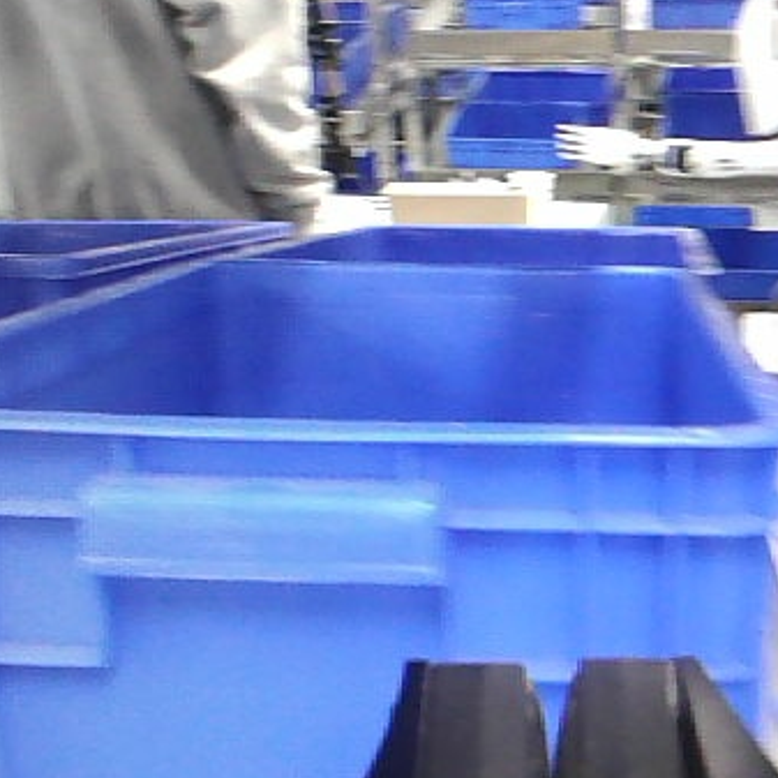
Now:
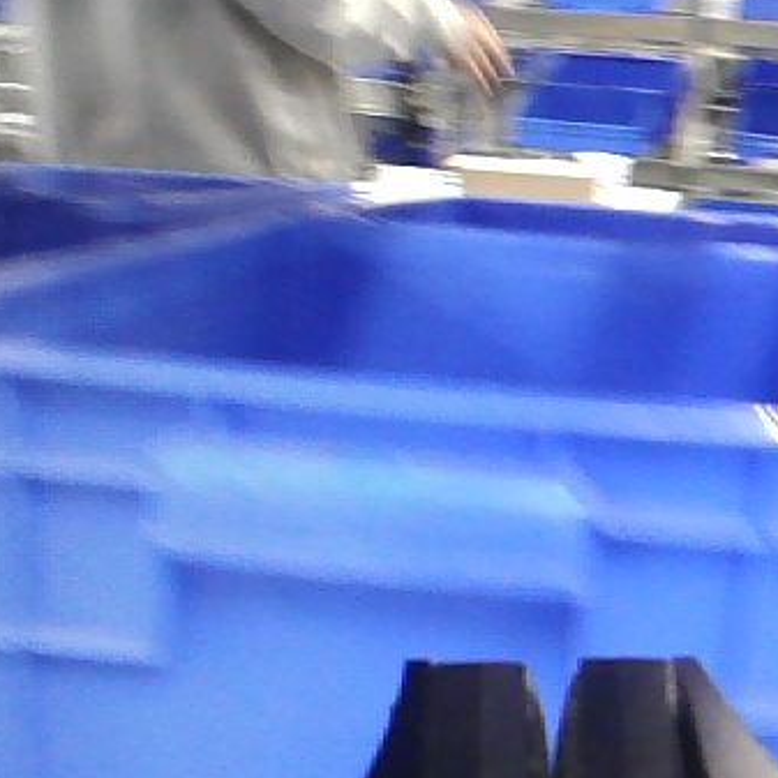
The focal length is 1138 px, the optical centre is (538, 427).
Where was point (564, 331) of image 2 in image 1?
[474, 349]
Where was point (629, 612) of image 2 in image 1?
[481, 590]
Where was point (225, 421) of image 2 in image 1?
[132, 455]
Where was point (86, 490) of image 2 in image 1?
[24, 523]
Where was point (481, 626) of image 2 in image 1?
[360, 610]
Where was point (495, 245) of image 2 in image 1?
[403, 276]
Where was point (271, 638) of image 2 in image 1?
[188, 634]
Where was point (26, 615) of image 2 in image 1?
out of view
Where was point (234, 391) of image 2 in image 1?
[139, 432]
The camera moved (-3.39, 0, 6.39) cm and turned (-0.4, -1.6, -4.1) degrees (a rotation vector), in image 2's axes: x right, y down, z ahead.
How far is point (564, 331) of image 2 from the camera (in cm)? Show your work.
Match in image 1: (474, 349)
Lens distortion: small
With the camera's turn undone = (474, 349) rotated by (0.4, 1.6, 4.1) degrees = (512, 338)
Parallax in x = 512 - 564 = -52 px
Pixels from centre = 512 - 538 = -26 px
Depth = (focal length × move right - pixels from centre × move ahead) / parallax = (1138 × (-3.39) - (-26) × 6.39) / (-52) = (-3857.82 - (-166.14)) / (-52) = -3691.68 / (-52) = 71.0 cm
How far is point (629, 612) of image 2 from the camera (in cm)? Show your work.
Match in image 1: (481, 590)
Lens distortion: small
With the camera's turn undone = (481, 590) rotated by (0.4, 1.6, 4.1) degrees = (502, 578)
Parallax in x = 502 - 629 = -127 px
Pixels from centre = 502 - 538 = -36 px
Depth = (focal length × move right - pixels from centre × move ahead) / parallax = (1138 × (-3.39) - (-36) × 6.39) / (-127) = (-3857.82 - (-230.04)) / (-127) = -3627.78 / (-127) = 28.6 cm
